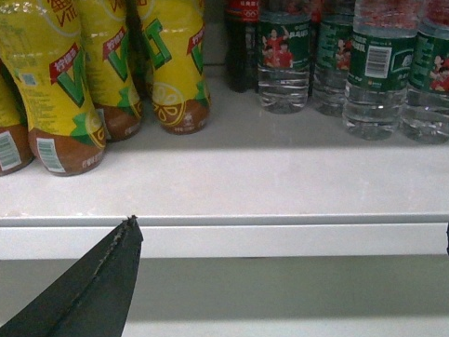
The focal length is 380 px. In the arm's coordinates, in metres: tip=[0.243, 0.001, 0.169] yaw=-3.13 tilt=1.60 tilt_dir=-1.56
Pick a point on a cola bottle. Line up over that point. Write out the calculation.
Cola bottle: at (243, 11)
Going straight down, the gripper lands: below the image
Offset right in the image ≈ -0.026 m
Offset up in the image ≈ 0.422 m
Image right, in the arm's axes = (cos(yaw), sin(yaw)) = (cos(-3.13), sin(-3.13)) = (-1.000, -0.012)
Image up, in the arm's axes = (-sin(yaw), cos(yaw)) = (0.012, -1.000)
Move = offset right × image right + offset up × image up = -0.026 × (-1.000, -0.012) + 0.422 × (0.012, -1.000) = (0.031, -0.422) m
Goal = tip + move = (0.243, 0.001) + (0.031, -0.422) = (0.274, -0.421) m
Length of the move = √(0.031² + (-0.422)²) = 0.423 m
Already lined up (within 0.02 m)? 0.423 ≥ 0.02, so no
